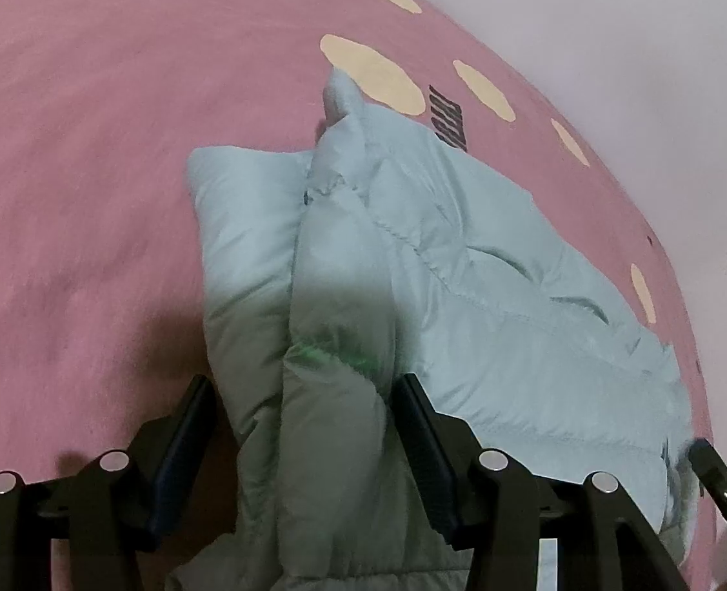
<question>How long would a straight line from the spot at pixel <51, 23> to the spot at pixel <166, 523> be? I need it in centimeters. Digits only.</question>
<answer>27.8</answer>
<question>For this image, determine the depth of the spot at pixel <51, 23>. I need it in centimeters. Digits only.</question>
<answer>14.6</answer>
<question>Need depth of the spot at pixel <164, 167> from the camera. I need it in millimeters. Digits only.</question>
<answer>154</answer>
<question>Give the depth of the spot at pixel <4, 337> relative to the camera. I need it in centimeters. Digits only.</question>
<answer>8.9</answer>
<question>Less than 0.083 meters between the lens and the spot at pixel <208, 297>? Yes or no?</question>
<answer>No</answer>
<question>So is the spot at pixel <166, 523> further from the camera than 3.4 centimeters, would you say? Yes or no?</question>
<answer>Yes</answer>
